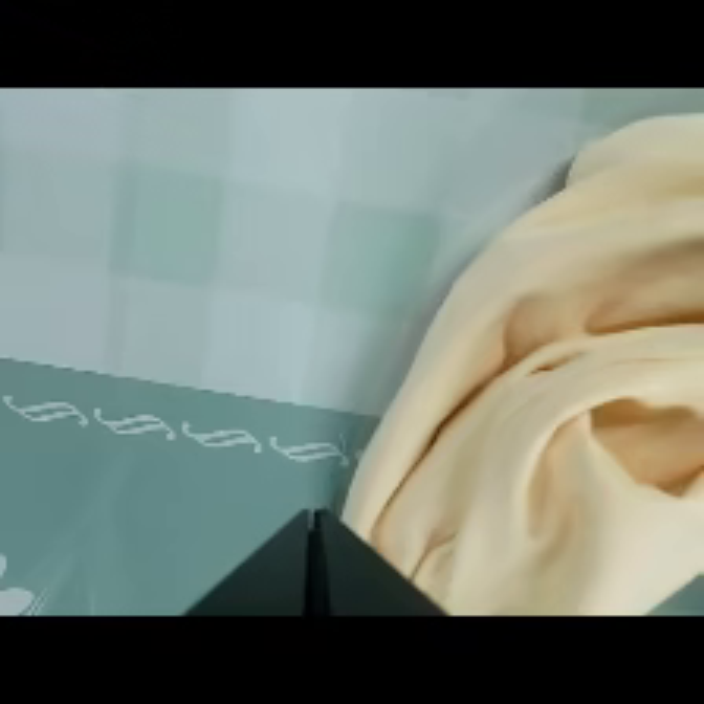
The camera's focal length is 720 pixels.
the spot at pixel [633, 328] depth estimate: 293 mm
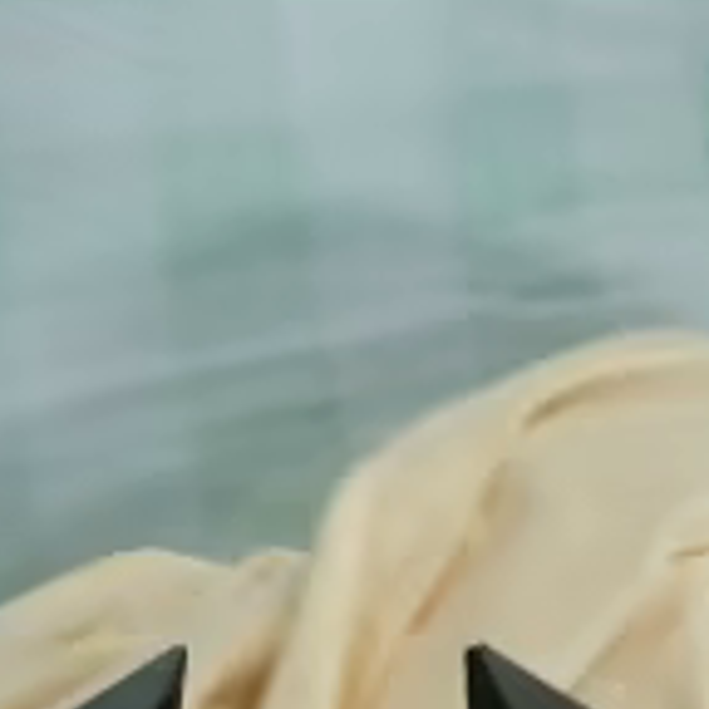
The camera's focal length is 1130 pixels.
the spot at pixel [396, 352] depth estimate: 318 mm
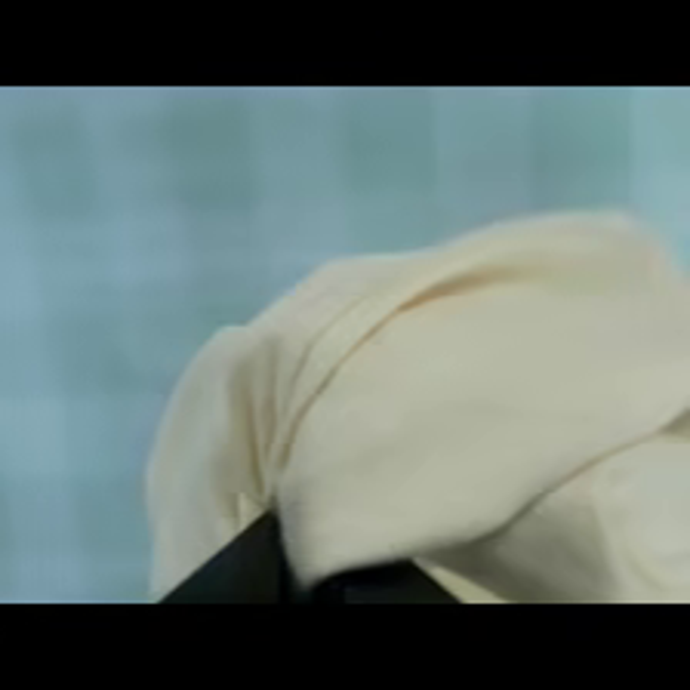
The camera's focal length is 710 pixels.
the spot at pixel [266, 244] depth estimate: 339 mm
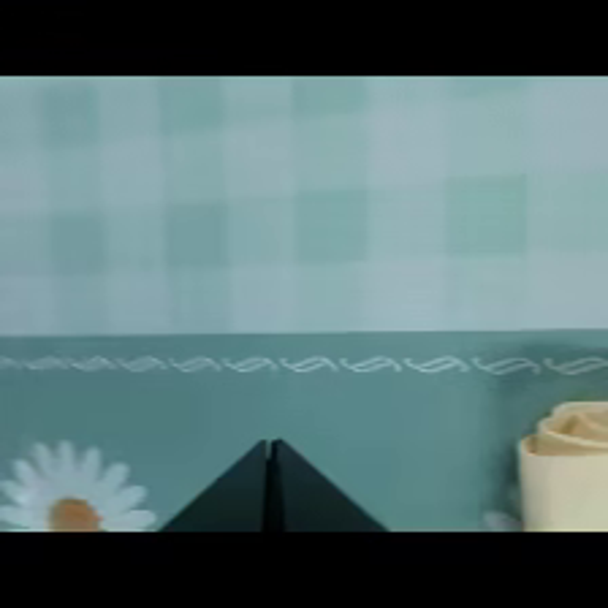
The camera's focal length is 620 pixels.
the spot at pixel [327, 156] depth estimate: 348 mm
